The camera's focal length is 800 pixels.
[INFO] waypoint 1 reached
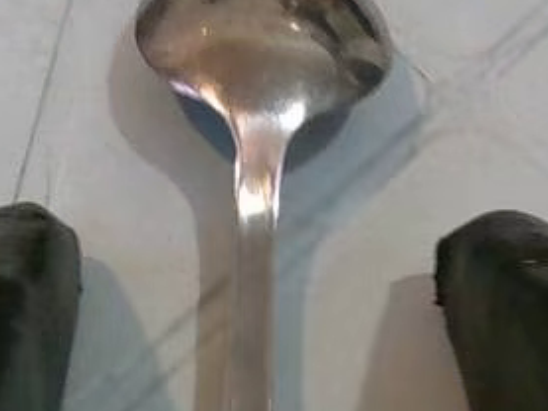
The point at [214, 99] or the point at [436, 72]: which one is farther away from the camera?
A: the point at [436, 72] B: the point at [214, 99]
A: the point at [436, 72]
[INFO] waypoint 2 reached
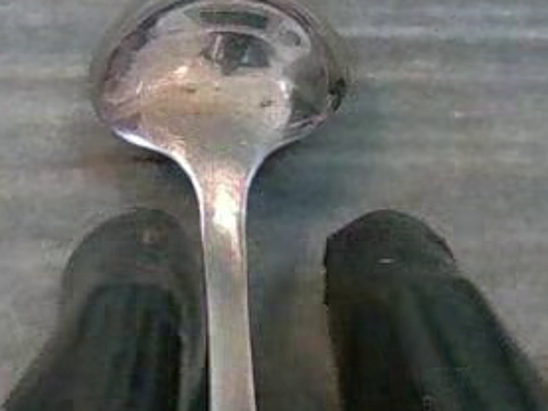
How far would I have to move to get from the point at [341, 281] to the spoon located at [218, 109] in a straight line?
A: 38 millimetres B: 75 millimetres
A: 38 millimetres
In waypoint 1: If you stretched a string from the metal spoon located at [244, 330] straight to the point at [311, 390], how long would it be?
12 millimetres
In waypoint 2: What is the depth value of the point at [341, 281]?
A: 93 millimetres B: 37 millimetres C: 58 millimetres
A: 93 millimetres
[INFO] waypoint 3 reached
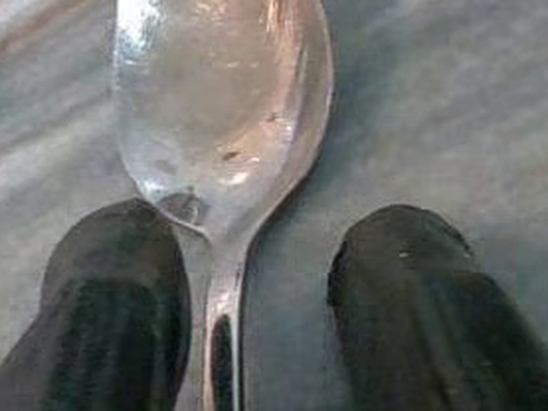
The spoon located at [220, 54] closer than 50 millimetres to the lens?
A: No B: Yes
A: No
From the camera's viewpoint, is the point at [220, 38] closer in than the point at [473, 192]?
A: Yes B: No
B: No
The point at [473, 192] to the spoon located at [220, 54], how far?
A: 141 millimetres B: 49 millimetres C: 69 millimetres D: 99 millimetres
B: 49 millimetres
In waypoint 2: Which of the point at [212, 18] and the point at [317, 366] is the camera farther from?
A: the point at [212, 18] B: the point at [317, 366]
A: the point at [212, 18]
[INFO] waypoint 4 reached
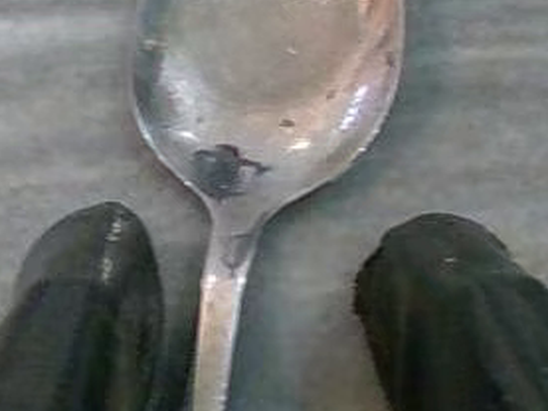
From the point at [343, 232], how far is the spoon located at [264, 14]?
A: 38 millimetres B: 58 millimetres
A: 38 millimetres
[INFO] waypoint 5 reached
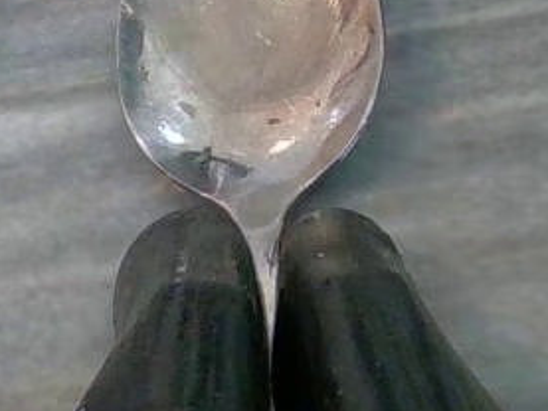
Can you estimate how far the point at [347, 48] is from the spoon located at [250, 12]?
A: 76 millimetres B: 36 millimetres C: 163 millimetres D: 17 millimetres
D: 17 millimetres
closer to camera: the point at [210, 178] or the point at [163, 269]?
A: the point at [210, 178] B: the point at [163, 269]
B: the point at [163, 269]
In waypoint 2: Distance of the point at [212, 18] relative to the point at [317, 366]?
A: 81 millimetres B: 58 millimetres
B: 58 millimetres
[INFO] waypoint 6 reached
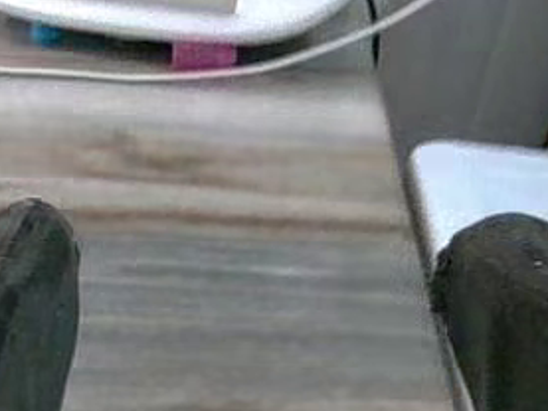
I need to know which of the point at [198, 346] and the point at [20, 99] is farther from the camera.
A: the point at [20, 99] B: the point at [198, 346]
A: the point at [20, 99]
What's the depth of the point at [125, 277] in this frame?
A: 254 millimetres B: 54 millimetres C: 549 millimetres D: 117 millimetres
A: 254 millimetres
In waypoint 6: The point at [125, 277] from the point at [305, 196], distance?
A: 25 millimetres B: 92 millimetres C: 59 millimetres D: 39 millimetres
B: 92 millimetres
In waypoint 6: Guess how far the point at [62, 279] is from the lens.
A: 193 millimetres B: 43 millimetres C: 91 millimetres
C: 91 millimetres
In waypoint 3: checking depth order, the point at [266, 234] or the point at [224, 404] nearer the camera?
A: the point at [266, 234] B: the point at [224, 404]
B: the point at [224, 404]
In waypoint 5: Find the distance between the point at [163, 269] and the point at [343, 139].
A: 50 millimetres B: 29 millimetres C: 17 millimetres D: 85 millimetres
A: 50 millimetres
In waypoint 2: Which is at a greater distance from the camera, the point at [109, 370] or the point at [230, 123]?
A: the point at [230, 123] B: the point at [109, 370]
A: the point at [230, 123]
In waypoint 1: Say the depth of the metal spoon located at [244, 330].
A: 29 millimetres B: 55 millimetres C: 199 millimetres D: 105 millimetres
D: 105 millimetres
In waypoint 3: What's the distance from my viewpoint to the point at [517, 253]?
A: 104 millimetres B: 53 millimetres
A: 104 millimetres
